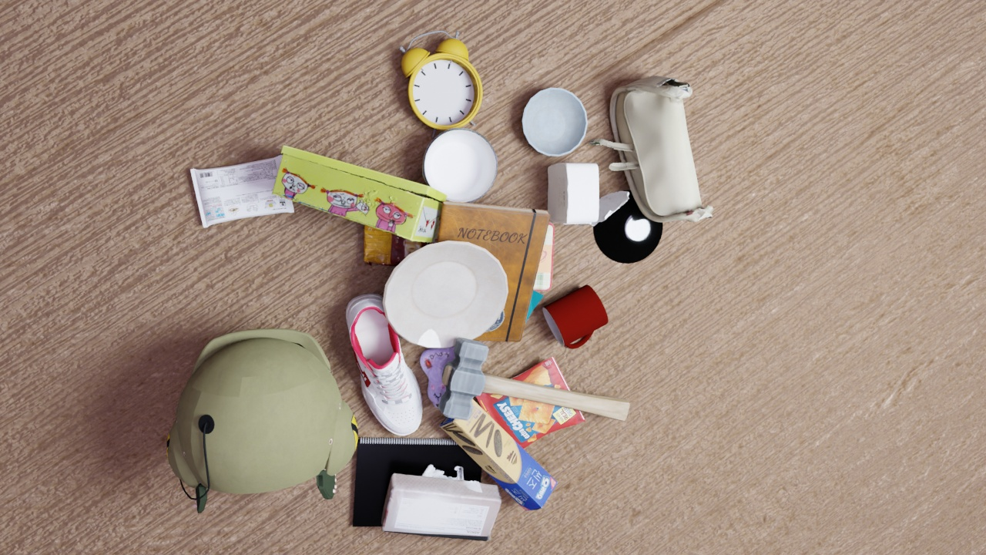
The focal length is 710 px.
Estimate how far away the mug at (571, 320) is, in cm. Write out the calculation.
Edge pixels: (551, 332), (603, 304)
Physical size across the view: about 9.6 cm
Size in pixels = sqrt((603 - 551)^2 + (332 - 304)^2) = 59 px
Depth = focal length * physical size / size in pixels = 710 * 9.6 / 59 = 115.5 cm
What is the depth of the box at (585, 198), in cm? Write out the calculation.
Edge pixels: (547, 193), (629, 193)
Physical size across the view: about 13.0 cm
Size in pixels = 629 - 547 = 82 px
Depth = focal length * physical size / size in pixels = 710 * 13.0 / 82 = 112.6 cm
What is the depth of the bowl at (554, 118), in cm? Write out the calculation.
Edge pixels: (554, 87), (554, 156)
Physical size across the view: about 11.1 cm
Size in pixels = 156 - 87 = 69 px
Depth = focal length * physical size / size in pixels = 710 * 11.1 / 69 = 114.2 cm
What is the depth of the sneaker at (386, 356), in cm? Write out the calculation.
Edge pixels: (353, 299), (409, 435)
Physical size across the view: about 22.8 cm
Size in pixels = sqrt((409 - 353)^2 + (435 - 299)^2) = 147 px
Depth = focal length * physical size / size in pixels = 710 * 22.8 / 147 = 110.1 cm
